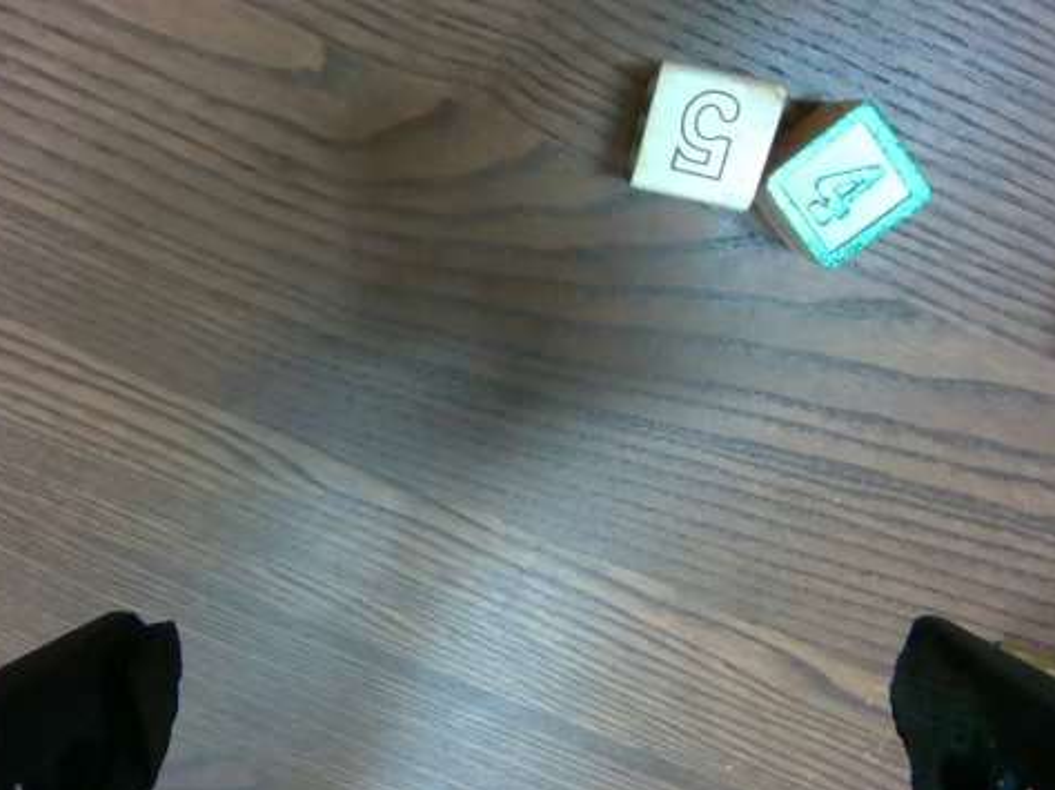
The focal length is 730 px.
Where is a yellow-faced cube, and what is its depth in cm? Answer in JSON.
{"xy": [715, 110], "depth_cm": 17.2}
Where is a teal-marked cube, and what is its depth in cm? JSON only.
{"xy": [844, 188], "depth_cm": 17.4}
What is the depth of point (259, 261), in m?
0.23
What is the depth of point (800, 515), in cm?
24.0
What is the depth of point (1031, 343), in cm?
21.3
